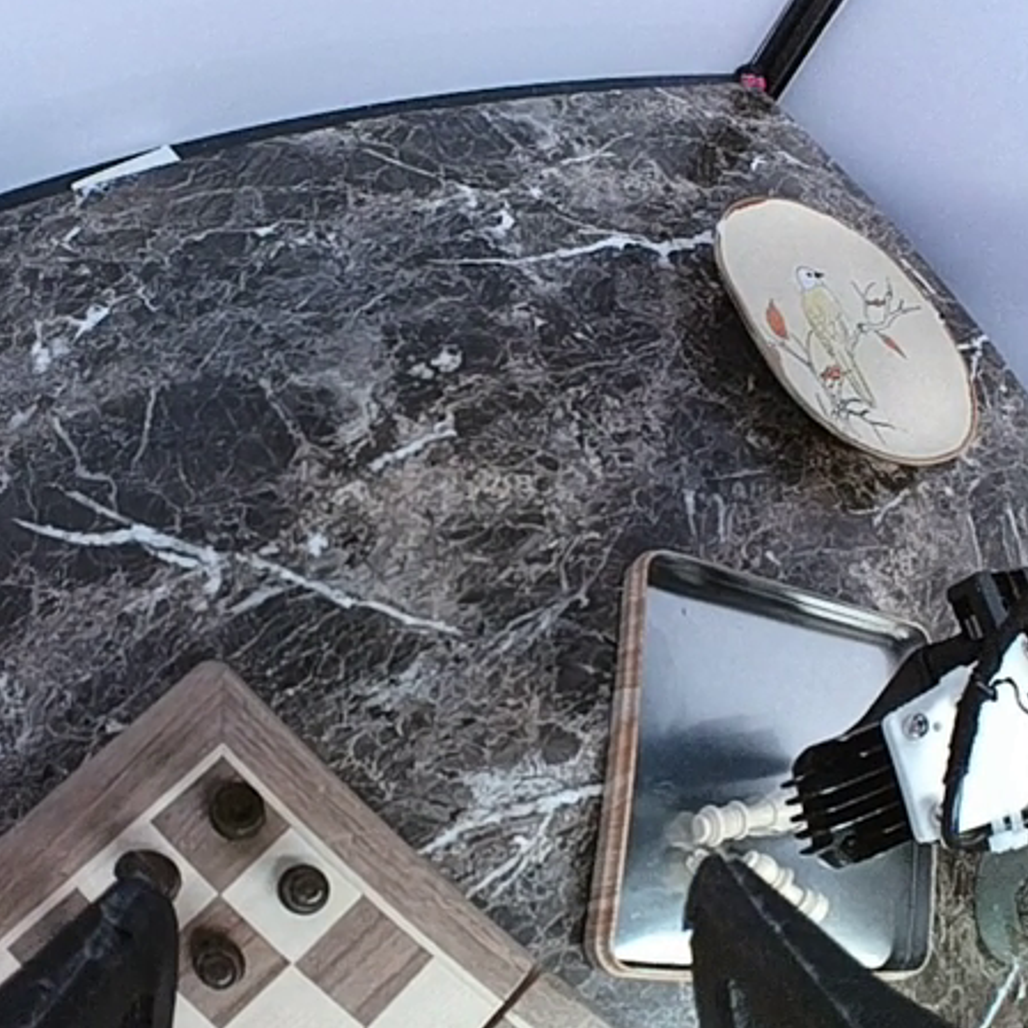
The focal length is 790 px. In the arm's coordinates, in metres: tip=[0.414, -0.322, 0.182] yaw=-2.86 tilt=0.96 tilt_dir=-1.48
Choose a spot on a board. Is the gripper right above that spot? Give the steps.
Board: pixel (398, 964)
Going straight down, the gripper lands at: (310, 910)
Offset right in the picture: about 0.027 m
Offset up in the picture: about -0.017 m
Picture right, in the arm's axes = (cos(yaw), sin(yaw)) = (cos(-2.86), sin(-2.86)) = (-0.961, -0.278)
Picture up, in the arm's axes = (-sin(yaw), cos(yaw)) = (0.278, -0.961)
Move = offset right * picture right + offset up * picture up = 0.027 * (-0.961, -0.278) + (-0.017) * (0.278, -0.961) = (-0.031, 0.009) m
Target = tip + move = (0.414, -0.322) + (-0.031, 0.009) = (0.383, -0.313) m
Distance to move = sqrt((-0.031)^2 + 0.009^2) = 0.032 m
Lined up (within 0.02 m)? 0.032 >= 0.02, so no
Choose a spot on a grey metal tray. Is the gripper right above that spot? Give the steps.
Grey metal tray: pixel (744, 668)
Going straight down, the gripper lands at: (310, 910)
Offset right in the picture: about 0.184 m
Offset up in the picture: about 0.092 m
Picture right, in the arm's axes = (cos(yaw), sin(yaw)) = (cos(-2.86), sin(-2.86)) = (-0.961, -0.278)
Picture up, in the arm's axes = (-sin(yaw), cos(yaw)) = (0.278, -0.961)
Move = offset right * picture right + offset up * picture up = 0.184 * (-0.961, -0.278) + 0.092 * (0.278, -0.961) = (-0.151, -0.140) m
Target = tip + move = (0.414, -0.322) + (-0.151, -0.140) = (0.263, -0.462) m
Distance to move = sqrt((-0.151)^2 + (-0.140)^2) = 0.206 m
Lined up (within 0.02 m)? 0.206 >= 0.02, so no
